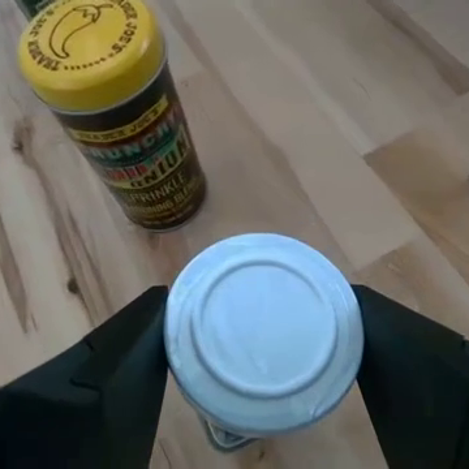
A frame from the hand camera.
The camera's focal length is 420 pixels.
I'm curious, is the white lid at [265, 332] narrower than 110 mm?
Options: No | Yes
Yes
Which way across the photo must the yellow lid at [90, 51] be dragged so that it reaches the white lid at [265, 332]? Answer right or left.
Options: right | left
right
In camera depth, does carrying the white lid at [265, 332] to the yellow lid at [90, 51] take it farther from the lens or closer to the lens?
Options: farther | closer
farther
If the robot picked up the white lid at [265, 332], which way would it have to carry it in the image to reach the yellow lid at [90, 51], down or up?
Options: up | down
up
